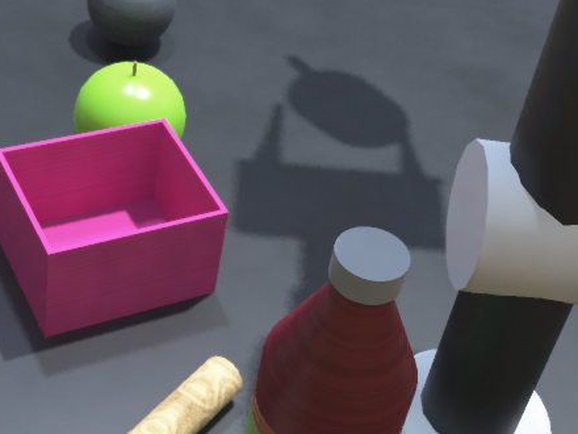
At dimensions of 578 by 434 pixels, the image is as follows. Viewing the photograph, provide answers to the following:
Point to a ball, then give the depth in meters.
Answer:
(130,1), 0.852 meters

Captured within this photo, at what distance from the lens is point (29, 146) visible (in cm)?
69.2

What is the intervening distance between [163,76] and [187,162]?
8.9 centimetres

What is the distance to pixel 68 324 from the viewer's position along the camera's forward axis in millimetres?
675

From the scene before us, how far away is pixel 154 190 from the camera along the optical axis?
76.7 centimetres

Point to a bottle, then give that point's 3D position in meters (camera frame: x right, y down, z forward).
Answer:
[331,391], at (0.017, 0.069, 0.465)

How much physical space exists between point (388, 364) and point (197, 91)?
444 millimetres

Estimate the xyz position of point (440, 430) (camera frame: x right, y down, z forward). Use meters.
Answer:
(0.080, 0.113, 0.620)

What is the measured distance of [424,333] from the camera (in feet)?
2.376

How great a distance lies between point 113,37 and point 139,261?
263mm

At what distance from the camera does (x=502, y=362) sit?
1.882 ft

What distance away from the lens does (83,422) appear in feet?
2.079

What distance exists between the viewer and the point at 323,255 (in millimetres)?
761

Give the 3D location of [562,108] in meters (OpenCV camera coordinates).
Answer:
(0.114, -0.045, 0.484)

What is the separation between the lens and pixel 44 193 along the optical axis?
72.2 cm

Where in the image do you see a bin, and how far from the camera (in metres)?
(101, 204), 0.752 metres
